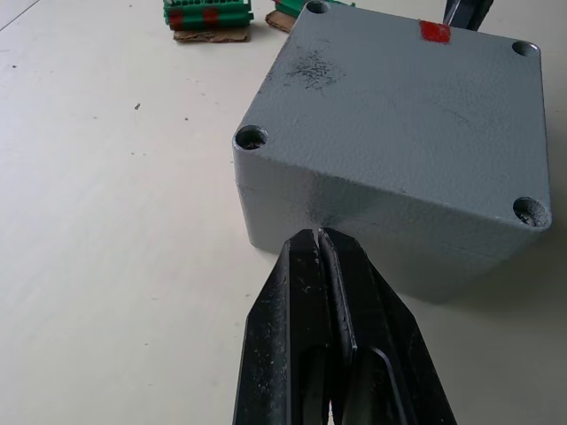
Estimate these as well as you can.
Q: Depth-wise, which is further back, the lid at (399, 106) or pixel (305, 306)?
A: lid at (399, 106)
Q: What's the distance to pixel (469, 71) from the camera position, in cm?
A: 10.2
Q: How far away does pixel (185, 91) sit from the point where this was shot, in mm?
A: 181
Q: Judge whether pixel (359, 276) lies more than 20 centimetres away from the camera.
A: No
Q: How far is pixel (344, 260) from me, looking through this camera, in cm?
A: 8.0
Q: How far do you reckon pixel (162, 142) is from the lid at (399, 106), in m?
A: 0.113
